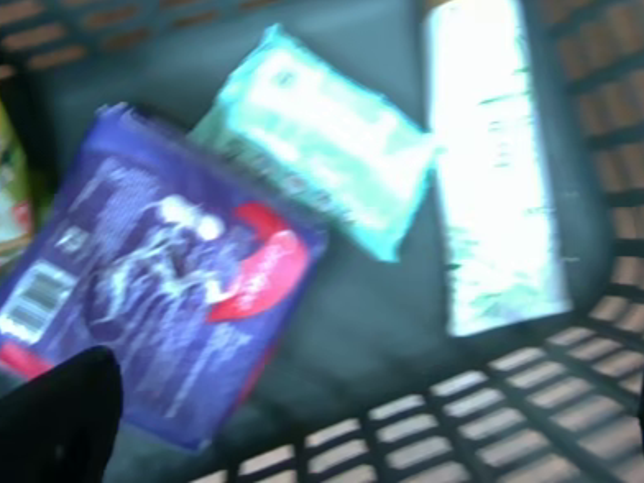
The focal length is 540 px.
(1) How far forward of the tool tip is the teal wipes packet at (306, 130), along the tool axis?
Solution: 20 centimetres.
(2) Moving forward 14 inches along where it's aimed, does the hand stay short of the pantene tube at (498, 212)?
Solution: No.
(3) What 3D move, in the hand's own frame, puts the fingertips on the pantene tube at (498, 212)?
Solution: 7 centimetres to the right, 7 centimetres down and 19 centimetres forward.
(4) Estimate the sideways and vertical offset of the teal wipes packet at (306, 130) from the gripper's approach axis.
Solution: 4 centimetres to the left and 3 centimetres down.
